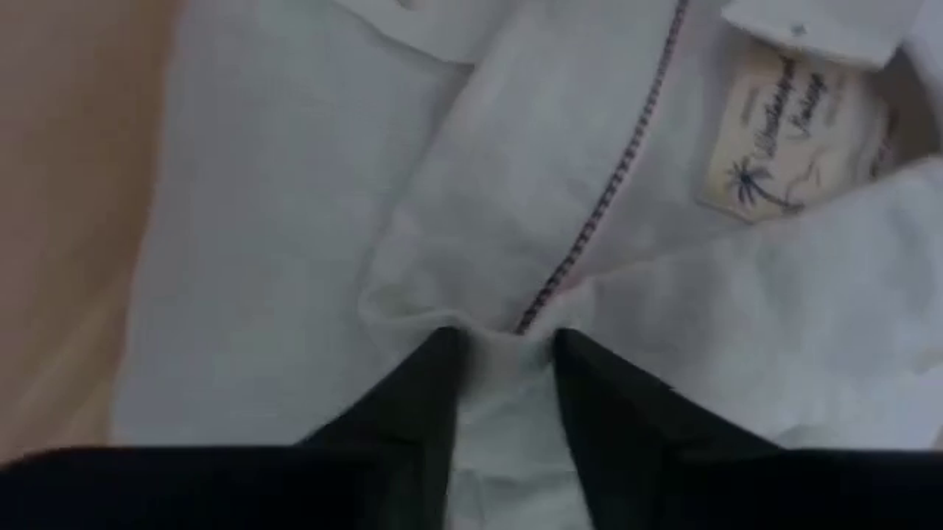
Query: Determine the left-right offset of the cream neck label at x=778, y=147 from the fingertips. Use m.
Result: 0.063 m right
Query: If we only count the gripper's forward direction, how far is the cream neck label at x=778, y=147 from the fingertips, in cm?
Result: 2.0 cm
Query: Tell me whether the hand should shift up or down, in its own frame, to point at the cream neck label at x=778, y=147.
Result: up
